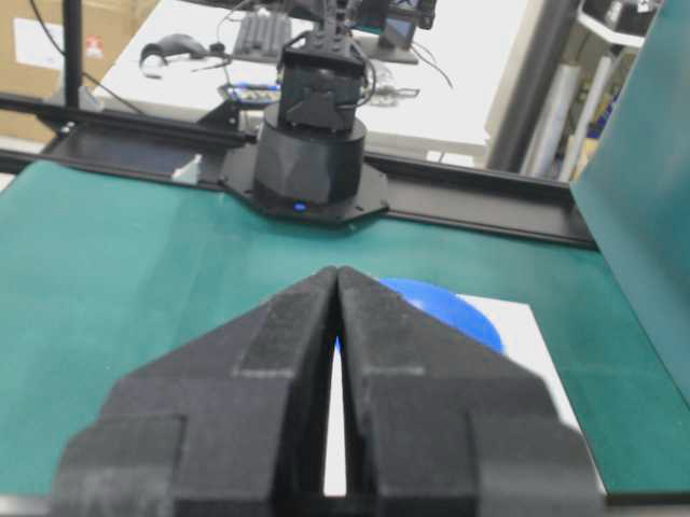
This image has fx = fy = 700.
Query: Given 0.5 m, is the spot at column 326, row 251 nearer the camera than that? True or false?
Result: False.
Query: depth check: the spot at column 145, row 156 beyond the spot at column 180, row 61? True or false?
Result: False.
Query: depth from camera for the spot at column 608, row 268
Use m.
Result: 0.817
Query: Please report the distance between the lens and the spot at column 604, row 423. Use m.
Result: 0.578
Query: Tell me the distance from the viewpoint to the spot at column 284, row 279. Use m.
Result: 0.686
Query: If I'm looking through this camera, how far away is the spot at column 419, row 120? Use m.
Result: 1.205
